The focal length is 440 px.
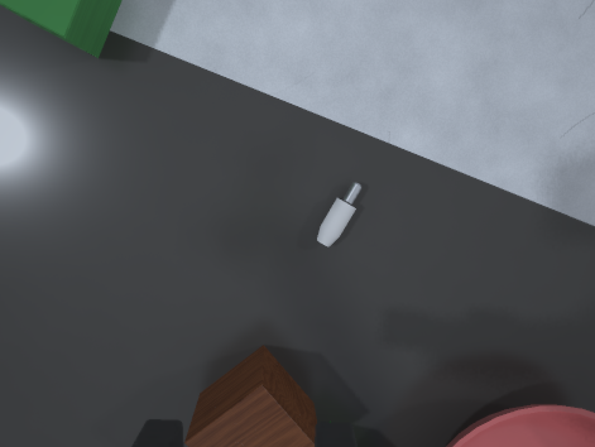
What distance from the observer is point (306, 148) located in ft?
0.718

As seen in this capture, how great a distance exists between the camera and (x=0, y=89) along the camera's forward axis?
0.680 ft

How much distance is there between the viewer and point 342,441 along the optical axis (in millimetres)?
96

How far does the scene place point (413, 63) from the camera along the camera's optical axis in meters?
0.217

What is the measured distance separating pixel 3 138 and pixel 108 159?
4.9cm

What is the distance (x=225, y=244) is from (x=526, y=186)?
0.157 metres

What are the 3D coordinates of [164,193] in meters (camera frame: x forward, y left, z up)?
(0.218, 0.066, 0.014)

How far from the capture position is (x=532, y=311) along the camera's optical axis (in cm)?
23.7

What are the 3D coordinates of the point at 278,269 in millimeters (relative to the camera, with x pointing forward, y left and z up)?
(226, 10, -24)

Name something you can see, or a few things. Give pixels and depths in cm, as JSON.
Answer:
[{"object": "plug", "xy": [339, 216], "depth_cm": 21.3}, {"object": "cube", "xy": [254, 427], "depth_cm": 18.9}]

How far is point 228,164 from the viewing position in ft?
0.714

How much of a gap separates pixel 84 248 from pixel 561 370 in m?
0.267

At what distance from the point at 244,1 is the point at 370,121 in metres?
0.081

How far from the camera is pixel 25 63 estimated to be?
0.206 metres

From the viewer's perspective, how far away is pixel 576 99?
0.735 feet
